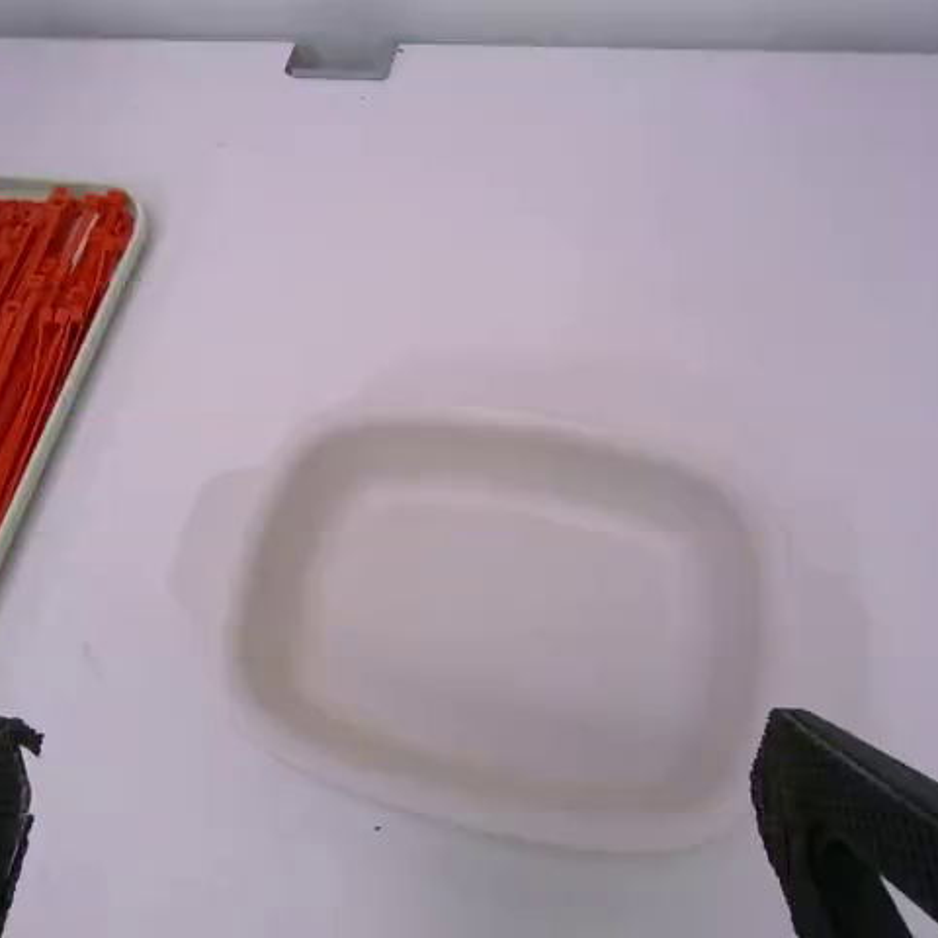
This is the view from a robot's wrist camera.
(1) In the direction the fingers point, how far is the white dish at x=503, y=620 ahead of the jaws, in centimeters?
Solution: Around 17.6 centimeters.
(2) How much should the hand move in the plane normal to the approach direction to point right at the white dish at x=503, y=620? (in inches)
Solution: Right by 1.7 inches and down by 4.3 inches.
